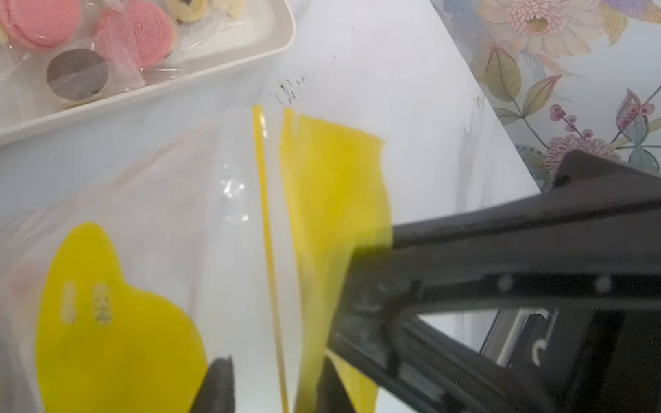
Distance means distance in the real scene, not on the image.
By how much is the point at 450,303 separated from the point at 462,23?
590 millimetres

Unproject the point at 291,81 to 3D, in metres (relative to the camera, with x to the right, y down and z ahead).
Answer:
(-0.031, -0.092, 0.352)

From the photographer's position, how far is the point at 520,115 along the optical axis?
631 millimetres

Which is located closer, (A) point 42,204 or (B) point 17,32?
(B) point 17,32

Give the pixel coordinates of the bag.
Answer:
(162, 221)

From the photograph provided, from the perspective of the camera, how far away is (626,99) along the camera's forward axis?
21.99 inches

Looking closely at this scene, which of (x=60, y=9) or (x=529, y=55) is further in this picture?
(x=529, y=55)

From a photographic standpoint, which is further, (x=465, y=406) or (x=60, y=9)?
(x=60, y=9)

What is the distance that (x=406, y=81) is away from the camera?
460 mm

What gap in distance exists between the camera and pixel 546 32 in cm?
56.5

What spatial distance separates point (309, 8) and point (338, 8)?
0.04m

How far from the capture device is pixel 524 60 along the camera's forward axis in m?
0.59

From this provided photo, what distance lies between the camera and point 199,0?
0.933 ft

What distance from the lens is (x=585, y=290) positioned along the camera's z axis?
9.4 centimetres

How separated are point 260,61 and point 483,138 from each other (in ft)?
1.00

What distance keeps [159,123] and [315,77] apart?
0.485ft

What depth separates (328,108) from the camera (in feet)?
1.23

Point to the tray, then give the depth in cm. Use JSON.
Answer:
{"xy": [284, 35], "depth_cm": 33.8}

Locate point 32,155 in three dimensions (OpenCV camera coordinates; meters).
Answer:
(-0.151, -0.024, 0.216)
